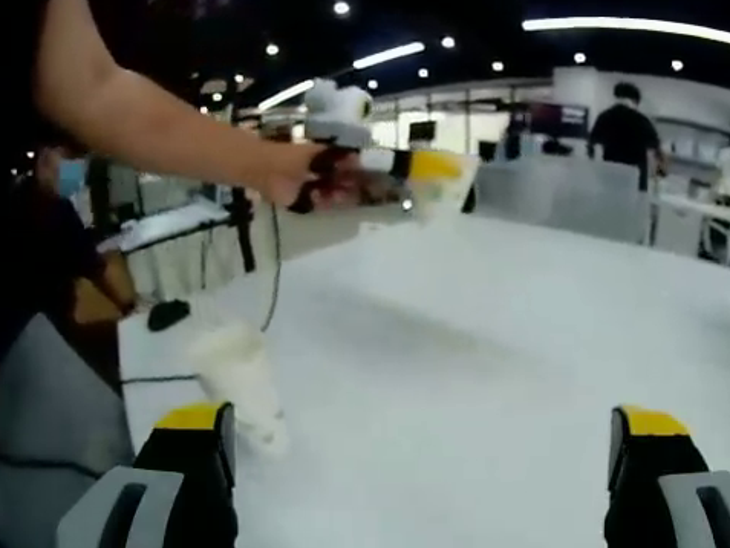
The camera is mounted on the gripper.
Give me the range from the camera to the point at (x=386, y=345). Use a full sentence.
The distance from the camera to the point at (x=386, y=345) is 44 cm.

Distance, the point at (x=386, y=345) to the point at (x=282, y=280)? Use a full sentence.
distance from the point at (x=386, y=345) to the point at (x=282, y=280) is roughly 34 cm

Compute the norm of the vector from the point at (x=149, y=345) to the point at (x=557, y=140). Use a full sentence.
The actual distance between the point at (x=149, y=345) and the point at (x=557, y=140) is close to 315 cm.

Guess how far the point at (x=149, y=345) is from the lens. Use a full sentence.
The point at (x=149, y=345) has a depth from the camera of 46 cm.

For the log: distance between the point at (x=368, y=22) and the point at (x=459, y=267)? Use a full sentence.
The 3D distance between the point at (x=368, y=22) and the point at (x=459, y=267) comes to 401 cm.

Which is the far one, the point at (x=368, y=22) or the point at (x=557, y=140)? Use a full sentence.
From the camera's viewpoint, the farther of the point at (x=368, y=22) and the point at (x=557, y=140) is the point at (x=368, y=22).

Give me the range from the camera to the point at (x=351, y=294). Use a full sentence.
The photo places the point at (x=351, y=294) at a depth of 61 cm.

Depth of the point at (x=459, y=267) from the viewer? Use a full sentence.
From where the picture was taken, the point at (x=459, y=267) is about 69 cm away.

